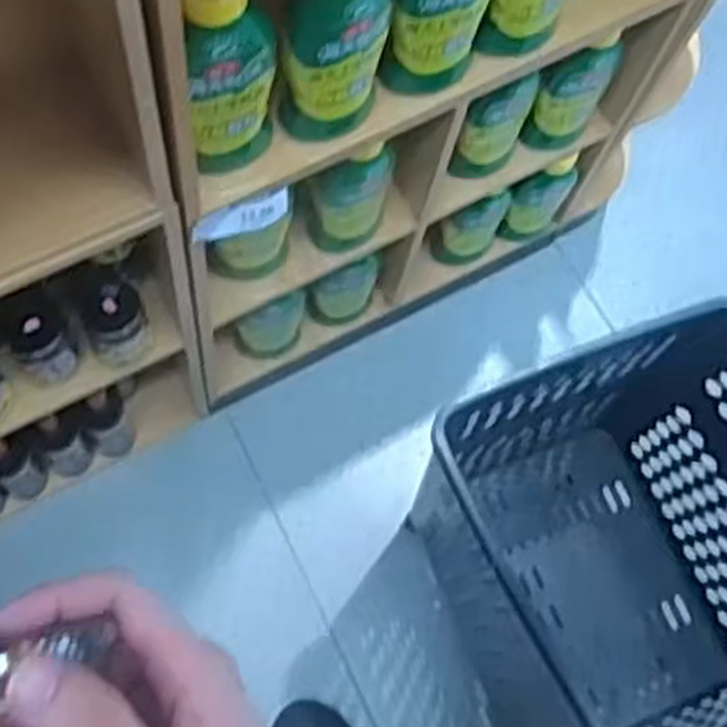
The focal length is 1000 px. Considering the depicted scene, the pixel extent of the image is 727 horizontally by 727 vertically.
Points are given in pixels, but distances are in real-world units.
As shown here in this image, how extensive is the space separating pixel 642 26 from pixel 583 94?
0.12 meters

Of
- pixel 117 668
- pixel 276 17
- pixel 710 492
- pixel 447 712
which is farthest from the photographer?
pixel 447 712

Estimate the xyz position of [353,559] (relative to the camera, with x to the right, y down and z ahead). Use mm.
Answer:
(-18, 271, 1509)

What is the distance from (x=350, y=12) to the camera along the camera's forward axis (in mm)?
775

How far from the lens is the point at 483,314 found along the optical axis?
168.1 centimetres

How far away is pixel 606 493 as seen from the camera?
1.52 meters

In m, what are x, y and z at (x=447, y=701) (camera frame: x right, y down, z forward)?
(0.109, 0.450, 1.486)

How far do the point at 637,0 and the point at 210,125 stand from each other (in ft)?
1.69

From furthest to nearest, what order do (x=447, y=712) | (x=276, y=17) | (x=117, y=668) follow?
(x=447, y=712) > (x=276, y=17) > (x=117, y=668)

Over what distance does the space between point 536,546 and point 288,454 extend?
37.8cm

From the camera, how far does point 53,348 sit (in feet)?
3.53

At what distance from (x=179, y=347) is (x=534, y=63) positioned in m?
0.53

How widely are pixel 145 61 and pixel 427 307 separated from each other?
105.3cm

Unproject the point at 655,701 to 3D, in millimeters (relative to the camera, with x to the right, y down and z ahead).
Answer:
(380, 433, 1457)

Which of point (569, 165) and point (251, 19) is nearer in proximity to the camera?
point (251, 19)

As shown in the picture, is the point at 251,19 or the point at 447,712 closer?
the point at 251,19

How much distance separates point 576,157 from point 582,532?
1.733 ft

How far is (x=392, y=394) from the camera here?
63.15 inches

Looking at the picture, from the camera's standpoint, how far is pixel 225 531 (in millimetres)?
1540

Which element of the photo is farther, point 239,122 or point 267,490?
point 267,490

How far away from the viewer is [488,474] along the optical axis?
58.37 inches

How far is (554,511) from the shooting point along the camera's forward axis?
1504 millimetres

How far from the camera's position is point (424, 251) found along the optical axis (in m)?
1.51
